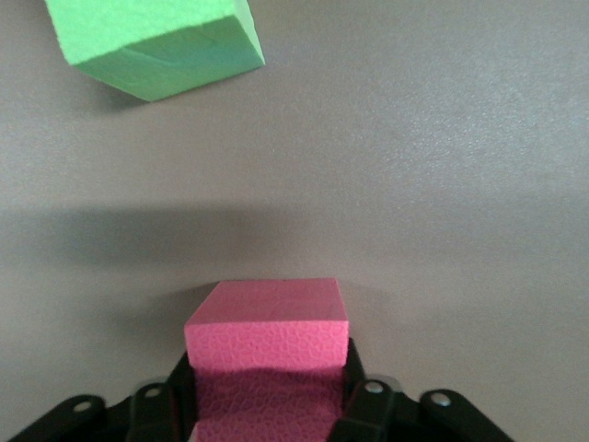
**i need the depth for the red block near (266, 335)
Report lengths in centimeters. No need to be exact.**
12 centimeters, roughly.

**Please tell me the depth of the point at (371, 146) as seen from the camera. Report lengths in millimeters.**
Approximately 177 millimeters.

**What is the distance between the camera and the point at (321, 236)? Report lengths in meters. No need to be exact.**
It's 0.18 meters away.

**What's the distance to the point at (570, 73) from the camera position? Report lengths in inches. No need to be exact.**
It's about 7 inches away.

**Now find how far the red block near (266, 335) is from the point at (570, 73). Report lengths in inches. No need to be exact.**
7 inches

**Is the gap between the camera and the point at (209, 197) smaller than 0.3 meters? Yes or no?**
Yes

